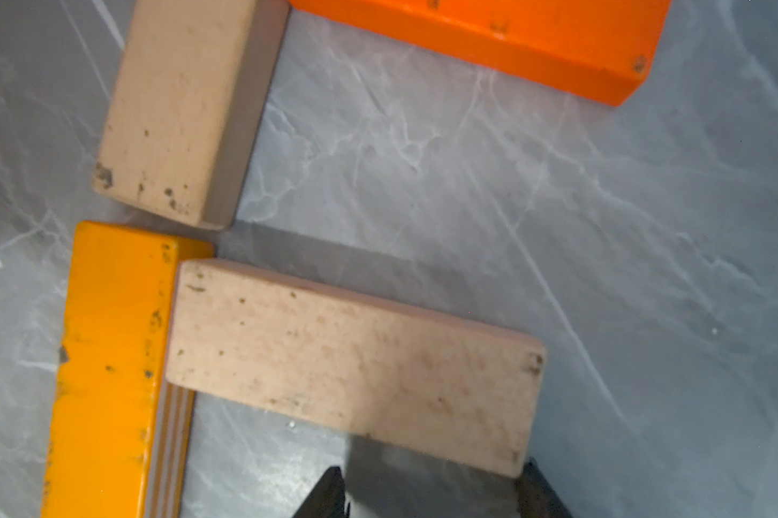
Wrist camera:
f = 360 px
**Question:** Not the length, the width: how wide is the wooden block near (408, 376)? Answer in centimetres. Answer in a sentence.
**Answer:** Width-wise, the wooden block near (408, 376) comes in at 3.0 cm.

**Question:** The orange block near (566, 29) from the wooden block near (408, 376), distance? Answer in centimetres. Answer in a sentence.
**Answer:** Going straight from the orange block near (566, 29) to the wooden block near (408, 376) covers 8.0 cm.

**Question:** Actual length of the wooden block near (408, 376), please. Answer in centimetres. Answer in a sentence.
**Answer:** The longest side of the wooden block near (408, 376) is approximately 8.8 cm.

